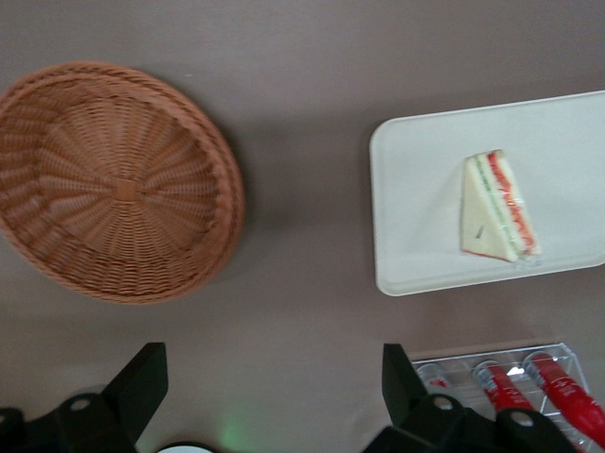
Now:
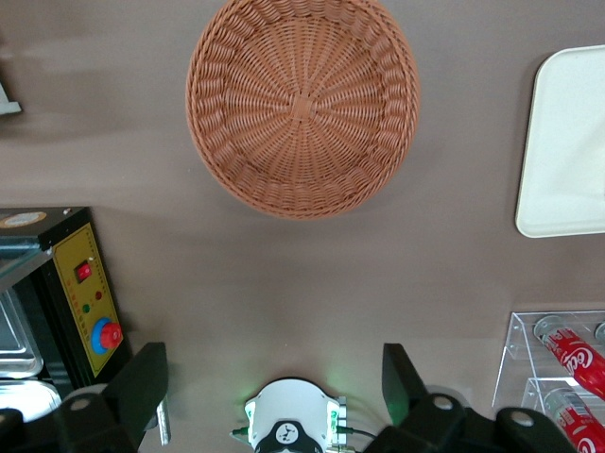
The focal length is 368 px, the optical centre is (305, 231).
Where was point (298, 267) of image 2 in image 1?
[164, 339]
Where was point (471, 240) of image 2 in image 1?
[337, 300]
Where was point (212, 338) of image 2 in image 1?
hidden
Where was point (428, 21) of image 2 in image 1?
[249, 94]
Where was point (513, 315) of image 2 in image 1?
hidden
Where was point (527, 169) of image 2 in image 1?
[380, 232]
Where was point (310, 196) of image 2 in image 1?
[153, 277]
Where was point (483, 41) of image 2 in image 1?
[310, 111]
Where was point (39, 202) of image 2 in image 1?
out of view
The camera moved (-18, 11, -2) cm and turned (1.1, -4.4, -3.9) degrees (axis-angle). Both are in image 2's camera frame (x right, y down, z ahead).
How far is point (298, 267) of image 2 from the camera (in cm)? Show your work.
In image 1: (164, 339)
Lens distortion: small
Corrected for the turn = (164, 339) rotated by (-1.1, 4.4, 3.9) degrees = (188, 335)
Disparity in x = 188 − 298 = -110 px
Pixels from centre = 188 − 305 = -117 px
Depth = (focal length × move right − pixels from centre × move ahead) / disparity = (368 × (-18) − (-117) × (-2)) / (-110) = (-6624 − 234) / (-110) = -6858 / (-110) = 62.3 cm
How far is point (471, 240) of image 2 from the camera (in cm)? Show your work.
In image 1: (337, 300)
Lens distortion: small
Corrected for the turn = (337, 300) rotated by (-1.1, 4.4, 3.9) degrees = (361, 311)
Disparity in x = 361 − 471 = -110 px
Pixels from centre = 361 − 305 = 56 px
Depth = (focal length × move right − pixels from centre × move ahead) / disparity = (368 × (-18) − 56 × (-2)) / (-110) = (-6624 − (-112)) / (-110) = -6512 / (-110) = 59.2 cm
